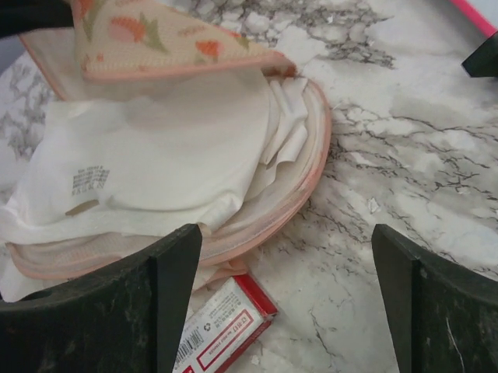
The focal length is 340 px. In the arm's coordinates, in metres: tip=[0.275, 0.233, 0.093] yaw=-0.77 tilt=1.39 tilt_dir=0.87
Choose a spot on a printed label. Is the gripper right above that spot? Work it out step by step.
Printed label: at (90, 180)
Going straight down, the gripper lands at: (330, 273)
Gap right in the image ≈ -0.167 m
Gap up in the image ≈ 0.072 m
Image right, in the arm's axes = (cos(yaw), sin(yaw)) = (cos(-0.77), sin(-0.77)) = (0.718, -0.696)
Image up, in the arm's axes = (-sin(yaw), cos(yaw)) = (0.696, 0.718)
Move = gap right × image right + gap up × image up = -0.167 × (0.718, -0.696) + 0.072 × (0.696, 0.718) = (-0.070, 0.168) m
New position = tip + move = (0.275, 0.233) + (-0.070, 0.168) = (0.205, 0.401) m
Distance to move = √((-0.070)² + 0.168²) = 0.182 m
Lined up (within 0.02 m)? 0.182 ≥ 0.02, so no
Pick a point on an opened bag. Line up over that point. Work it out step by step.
Opened bag: at (294, 171)
Going straight down, the gripper lands at: (330, 273)
Gap right in the image ≈ -0.015 m
Gap up in the image ≈ 0.065 m
Image right, in the arm's axes = (cos(yaw), sin(yaw)) = (cos(-0.77), sin(-0.77)) = (0.718, -0.696)
Image up, in the arm's axes = (-sin(yaw), cos(yaw)) = (0.696, 0.718)
Move = gap right × image right + gap up × image up = -0.015 × (0.718, -0.696) + 0.065 × (0.696, 0.718) = (0.034, 0.057) m
New position = tip + move = (0.275, 0.233) + (0.034, 0.057) = (0.309, 0.290) m
Distance to move = √(0.034² + 0.057²) = 0.066 m
Lined up before moving (within 0.02 m)? 0.066 ≥ 0.02, so no
